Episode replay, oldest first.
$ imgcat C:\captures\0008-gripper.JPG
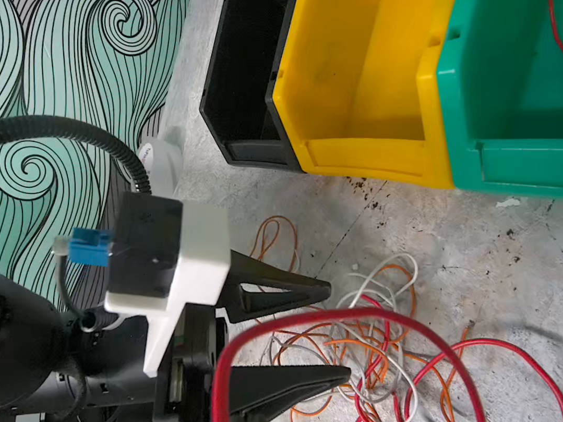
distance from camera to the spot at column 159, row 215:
13.4 cm
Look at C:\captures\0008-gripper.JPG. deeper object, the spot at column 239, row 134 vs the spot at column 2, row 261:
the spot at column 2, row 261
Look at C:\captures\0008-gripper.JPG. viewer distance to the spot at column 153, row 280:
13.3 cm
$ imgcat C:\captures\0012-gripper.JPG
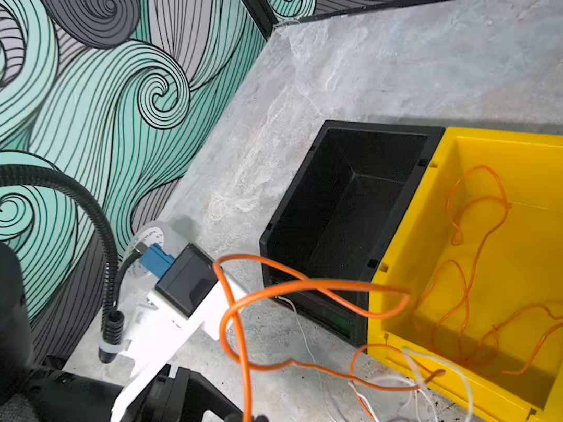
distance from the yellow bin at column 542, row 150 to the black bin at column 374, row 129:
12.6 cm
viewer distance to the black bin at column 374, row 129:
34.4 cm
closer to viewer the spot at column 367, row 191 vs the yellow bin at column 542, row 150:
the yellow bin at column 542, row 150
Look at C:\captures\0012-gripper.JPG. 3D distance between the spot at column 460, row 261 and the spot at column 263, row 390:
21.8 cm
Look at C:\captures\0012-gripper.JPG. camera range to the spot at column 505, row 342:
27.8 cm
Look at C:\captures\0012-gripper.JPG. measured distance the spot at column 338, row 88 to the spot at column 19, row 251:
54.0 cm
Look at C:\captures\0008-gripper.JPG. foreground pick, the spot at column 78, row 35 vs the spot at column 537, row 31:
the spot at column 537, row 31
